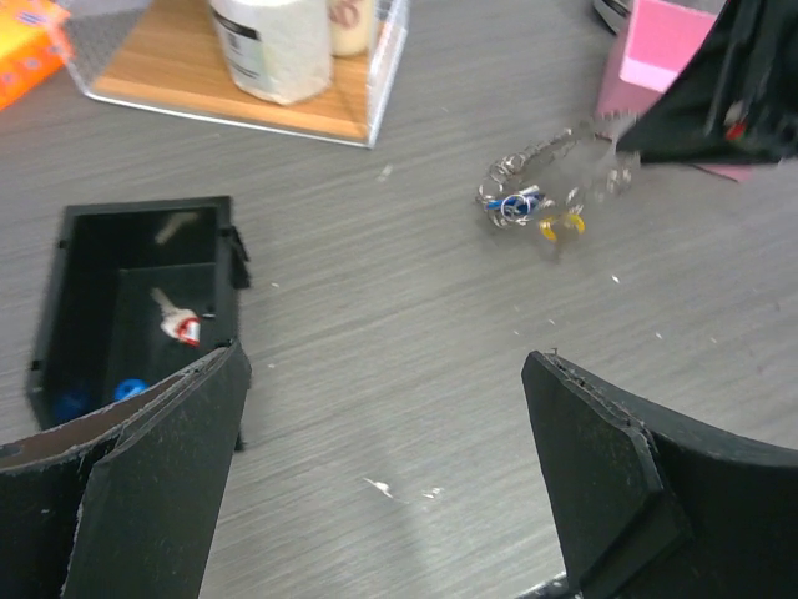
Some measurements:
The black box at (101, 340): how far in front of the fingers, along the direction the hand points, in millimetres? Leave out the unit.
135

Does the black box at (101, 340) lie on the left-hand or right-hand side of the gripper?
left

